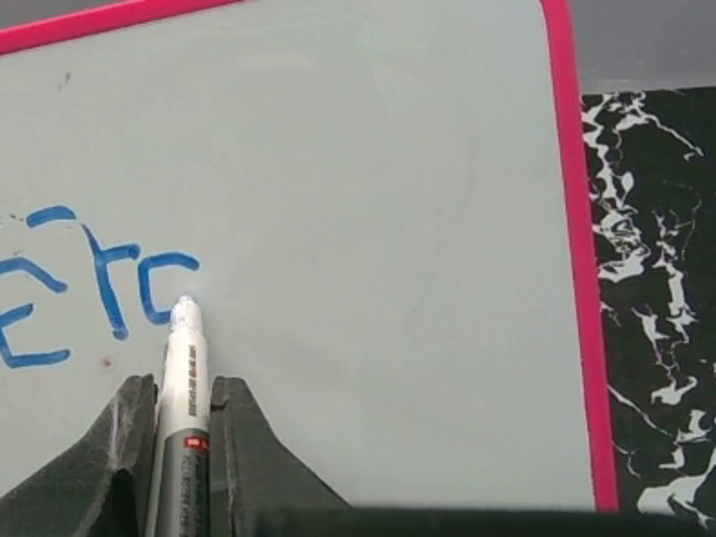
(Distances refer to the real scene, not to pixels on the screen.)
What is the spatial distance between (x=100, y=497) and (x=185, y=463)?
0.121ft

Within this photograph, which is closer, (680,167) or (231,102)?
(231,102)

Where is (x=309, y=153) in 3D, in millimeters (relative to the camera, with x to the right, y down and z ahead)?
(-13, -28, 193)

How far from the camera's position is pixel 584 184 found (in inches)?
7.87

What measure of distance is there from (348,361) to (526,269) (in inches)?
1.93

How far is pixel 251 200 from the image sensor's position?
0.19 metres

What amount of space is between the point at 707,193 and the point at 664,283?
73 millimetres

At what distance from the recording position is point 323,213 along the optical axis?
196 mm

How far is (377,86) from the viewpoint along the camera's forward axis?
19.2cm

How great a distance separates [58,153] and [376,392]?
10.1 centimetres

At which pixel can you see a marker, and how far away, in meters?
[182,459], 0.120 meters

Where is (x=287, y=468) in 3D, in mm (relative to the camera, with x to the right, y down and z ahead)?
(-9, 24, 95)

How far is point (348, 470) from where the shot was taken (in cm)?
20.8

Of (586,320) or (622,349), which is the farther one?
(622,349)

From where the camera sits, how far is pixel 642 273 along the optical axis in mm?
441

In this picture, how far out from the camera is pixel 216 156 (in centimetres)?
19.2

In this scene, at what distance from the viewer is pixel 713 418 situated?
1.252ft

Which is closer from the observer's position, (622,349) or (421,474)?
(421,474)
